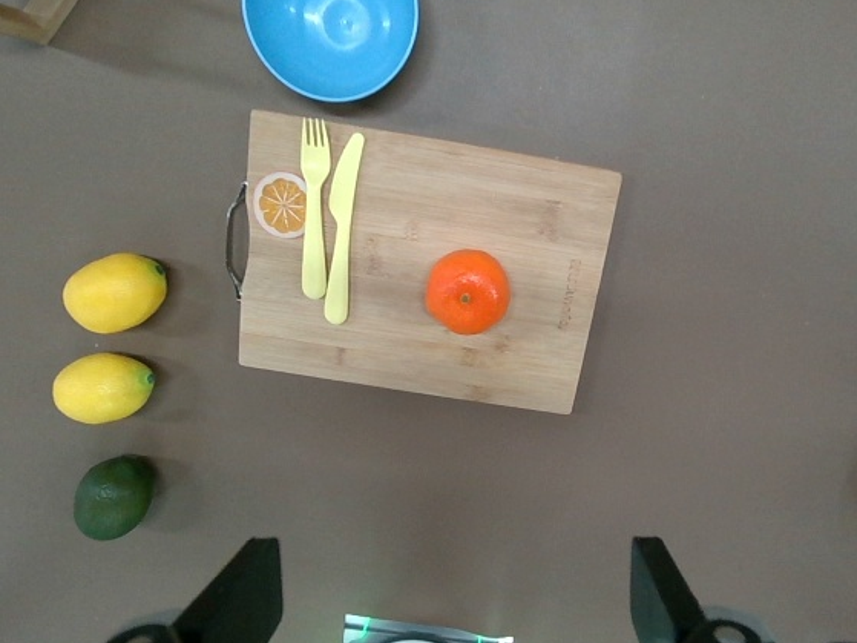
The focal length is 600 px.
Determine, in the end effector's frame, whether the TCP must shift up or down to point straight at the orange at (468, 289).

up

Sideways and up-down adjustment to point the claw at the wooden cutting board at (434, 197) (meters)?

left 0.045 m, up 0.144 m

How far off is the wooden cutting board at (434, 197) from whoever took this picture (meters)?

0.532 m

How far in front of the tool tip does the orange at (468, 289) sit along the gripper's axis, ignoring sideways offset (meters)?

0.340 m

